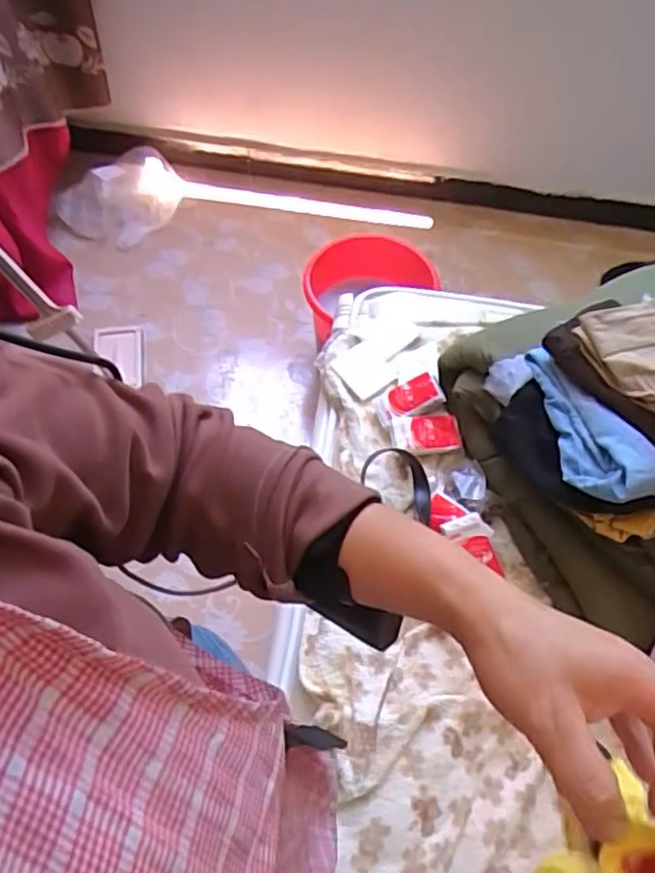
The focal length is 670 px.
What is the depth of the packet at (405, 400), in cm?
102.6
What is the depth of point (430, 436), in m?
0.998
